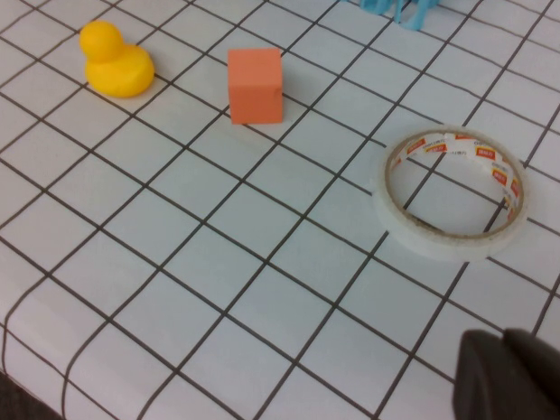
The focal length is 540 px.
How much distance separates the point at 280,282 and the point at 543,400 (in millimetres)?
245

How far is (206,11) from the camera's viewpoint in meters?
0.463

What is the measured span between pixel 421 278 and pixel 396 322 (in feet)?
0.109

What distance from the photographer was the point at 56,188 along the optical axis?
0.359 metres

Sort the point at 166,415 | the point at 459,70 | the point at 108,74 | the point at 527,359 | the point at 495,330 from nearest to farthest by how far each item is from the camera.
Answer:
the point at 527,359, the point at 166,415, the point at 495,330, the point at 108,74, the point at 459,70

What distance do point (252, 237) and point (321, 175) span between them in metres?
0.067

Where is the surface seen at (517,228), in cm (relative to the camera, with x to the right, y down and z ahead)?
(14.2, 1.1, 33.1)

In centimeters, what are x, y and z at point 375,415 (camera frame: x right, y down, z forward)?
(5.0, 10.7, 28.6)

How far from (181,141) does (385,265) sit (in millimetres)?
165

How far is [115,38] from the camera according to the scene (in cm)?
38.6

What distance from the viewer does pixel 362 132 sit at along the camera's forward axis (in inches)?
15.47

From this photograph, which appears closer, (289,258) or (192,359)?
(192,359)

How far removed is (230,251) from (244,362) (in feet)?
0.230

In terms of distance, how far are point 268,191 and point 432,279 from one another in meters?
0.118

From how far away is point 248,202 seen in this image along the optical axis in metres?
0.357

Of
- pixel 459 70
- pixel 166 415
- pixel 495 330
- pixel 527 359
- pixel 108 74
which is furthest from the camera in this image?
pixel 459 70

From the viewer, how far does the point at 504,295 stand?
32.6 centimetres

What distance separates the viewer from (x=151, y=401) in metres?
0.288

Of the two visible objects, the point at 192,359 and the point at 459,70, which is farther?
the point at 459,70

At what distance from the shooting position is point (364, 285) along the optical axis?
326 millimetres

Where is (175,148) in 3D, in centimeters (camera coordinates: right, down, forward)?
(-7.3, -4.3, 38.1)

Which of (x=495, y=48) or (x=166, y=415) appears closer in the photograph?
(x=166, y=415)

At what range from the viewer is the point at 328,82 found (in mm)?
420
